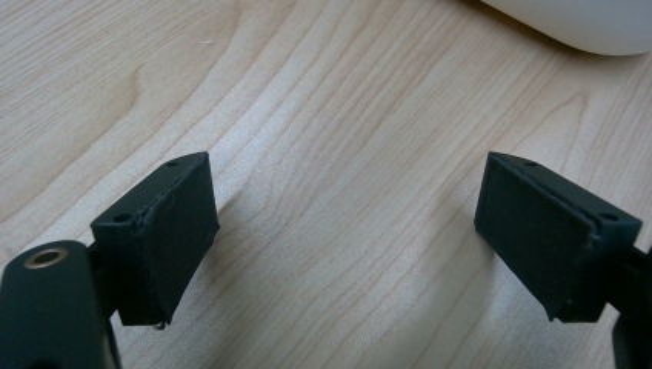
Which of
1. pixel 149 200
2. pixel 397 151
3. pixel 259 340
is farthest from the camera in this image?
pixel 397 151

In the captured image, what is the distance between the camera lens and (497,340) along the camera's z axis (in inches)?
4.73

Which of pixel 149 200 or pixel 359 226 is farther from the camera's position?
pixel 359 226

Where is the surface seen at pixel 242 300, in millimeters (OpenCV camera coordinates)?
(-31, 42, 122)

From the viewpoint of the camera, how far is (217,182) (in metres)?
0.14

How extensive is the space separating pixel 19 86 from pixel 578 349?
243 millimetres

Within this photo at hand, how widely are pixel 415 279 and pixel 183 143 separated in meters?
0.11

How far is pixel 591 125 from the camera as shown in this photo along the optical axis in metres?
0.15

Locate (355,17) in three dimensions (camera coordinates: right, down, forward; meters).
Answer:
(0.015, -0.083, 0.166)

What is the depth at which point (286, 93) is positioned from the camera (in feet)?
0.49

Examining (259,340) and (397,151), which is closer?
(259,340)

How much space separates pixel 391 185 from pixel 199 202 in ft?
0.25

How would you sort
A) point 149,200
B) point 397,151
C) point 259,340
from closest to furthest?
point 149,200 < point 259,340 < point 397,151

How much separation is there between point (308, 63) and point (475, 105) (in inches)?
3.14

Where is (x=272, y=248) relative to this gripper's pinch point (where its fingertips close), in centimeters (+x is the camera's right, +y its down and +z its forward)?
(-2.5, 2.9, 2.0)

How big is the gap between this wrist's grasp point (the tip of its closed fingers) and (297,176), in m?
0.04

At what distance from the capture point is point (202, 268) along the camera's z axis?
0.12 metres

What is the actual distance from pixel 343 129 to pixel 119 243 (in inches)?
3.93

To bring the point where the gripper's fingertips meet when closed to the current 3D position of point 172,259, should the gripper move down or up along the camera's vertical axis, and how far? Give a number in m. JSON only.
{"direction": "down", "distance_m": 0.022}

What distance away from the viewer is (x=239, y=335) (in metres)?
0.12

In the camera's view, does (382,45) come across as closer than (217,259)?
No

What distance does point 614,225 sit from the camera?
6.6cm

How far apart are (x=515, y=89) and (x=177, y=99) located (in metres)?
0.16

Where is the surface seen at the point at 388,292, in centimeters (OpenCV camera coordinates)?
(2.3, 4.0, 12.4)

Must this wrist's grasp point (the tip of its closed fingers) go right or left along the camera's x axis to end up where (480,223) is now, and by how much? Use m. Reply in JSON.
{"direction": "right", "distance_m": 0.049}

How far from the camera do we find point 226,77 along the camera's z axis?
15.2 cm

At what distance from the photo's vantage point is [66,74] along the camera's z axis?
149 millimetres
